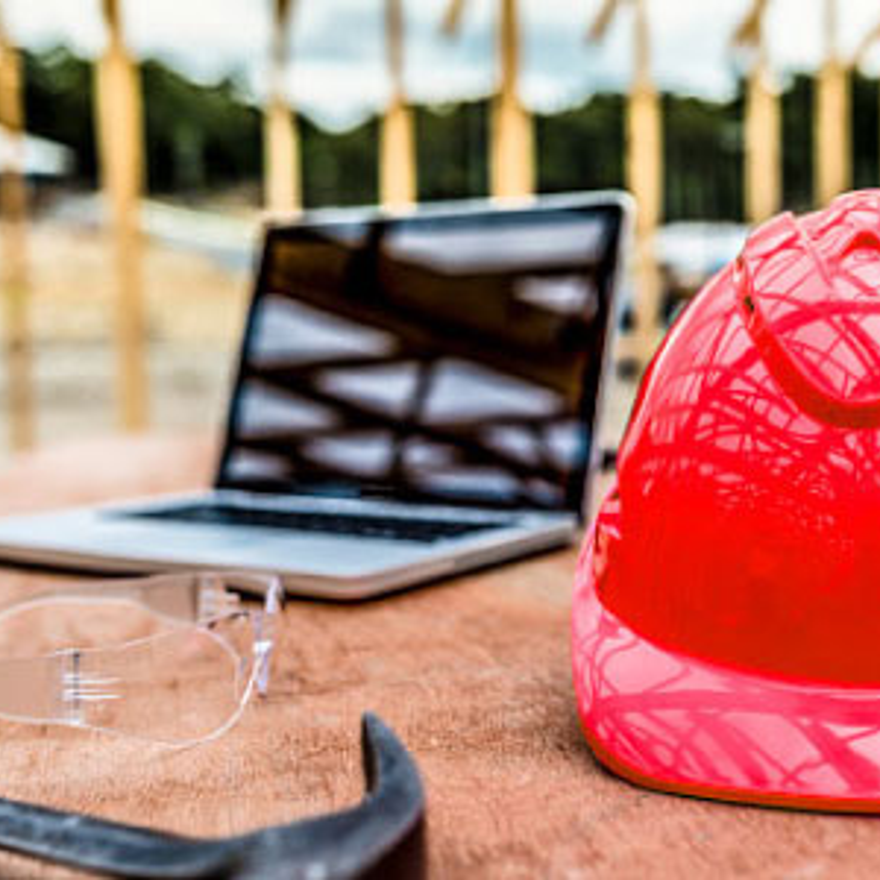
Do you think the spot at pixel 878,277 or the spot at pixel 476,306 is closer to the camera?
Answer:
spot at pixel 878,277
In terms of distance from the camera, by what margin does the spot at pixel 288,368 exceed the spot at pixel 45,567? (in metres) Digits only.
Answer:
0.20
Tell me how far into the scene the laptop keyboard at 321,520 sits, measured from the camera. (in metres) Digits only.
Answer:
1.20
